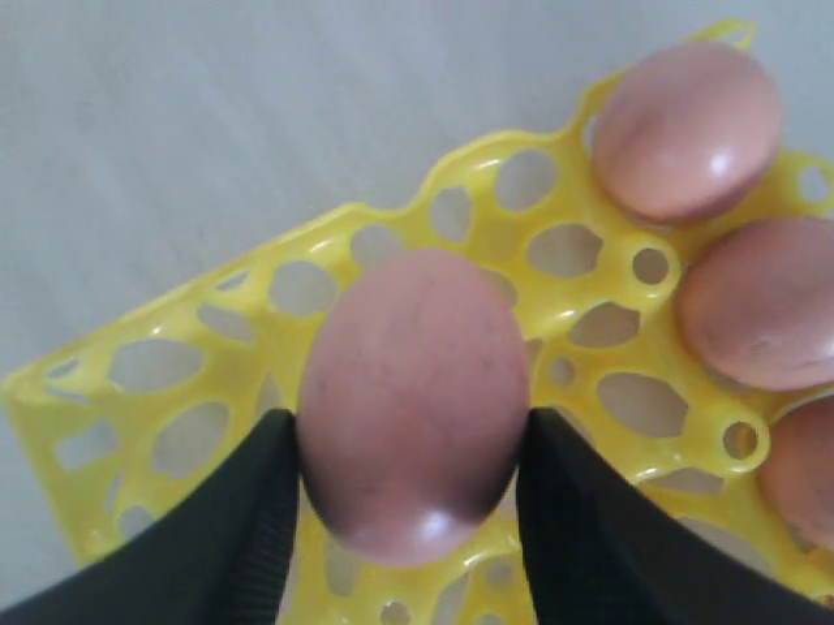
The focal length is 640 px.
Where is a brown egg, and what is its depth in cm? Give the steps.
Position in the image: (687, 129)
Endpoints: (618, 86), (757, 178)
Apparent size = √((757 − 618)² + (178 − 86)²) = 167 px
True size ≈ 4.1 cm
Distance from the camera = focal length × true size ÷ apparent size = 640 × 4.1 ÷ 167 = 15.7 cm
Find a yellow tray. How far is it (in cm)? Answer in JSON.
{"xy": [128, 416], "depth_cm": 21.1}
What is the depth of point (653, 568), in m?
0.070
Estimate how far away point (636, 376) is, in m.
0.198
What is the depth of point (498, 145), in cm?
21.4
